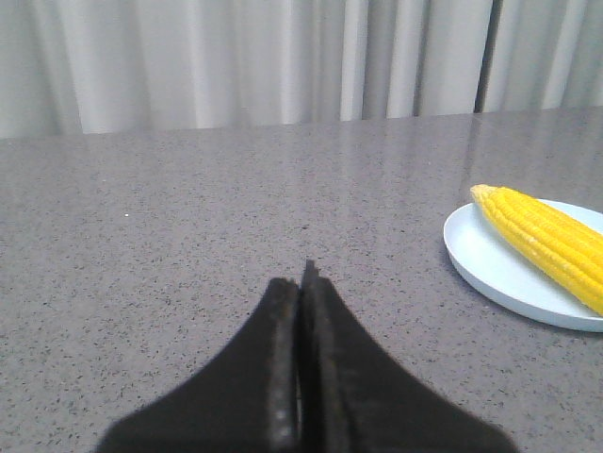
[request] What is the distance between the camera and the plate at pixel (x=490, y=269)?
[reply] 0.396 m.
[request] Relative to point (x=161, y=196), how far back does point (x=262, y=30) sit?
[reply] 0.192 m.
[request] What's the distance from my viewpoint to point (x=231, y=105)?
[reply] 0.764 m.
[request] Estimate the distance from the camera to point (x=375, y=402).
[reply] 0.067 m.
[request] how far away is point (x=477, y=367) from the camera in this shot
[reply] 0.307 m.
[request] How far is point (x=564, y=416) from where the picture was taken?
[reply] 0.274 m.
[request] Please verify whether the lens is less than 0.18 m from point (x=370, y=375). (yes/no)
[reply] Yes.
